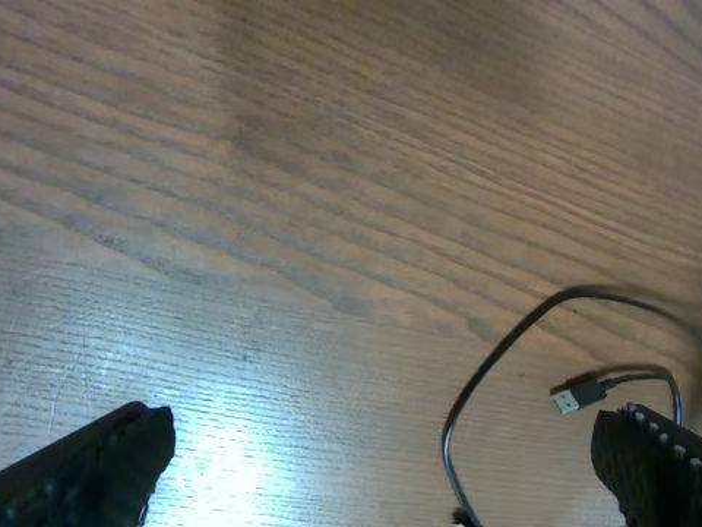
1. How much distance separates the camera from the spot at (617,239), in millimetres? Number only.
286
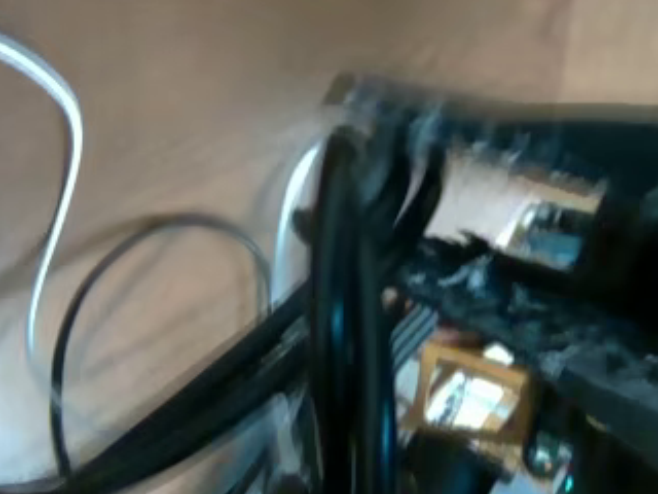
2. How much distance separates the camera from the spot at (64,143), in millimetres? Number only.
295
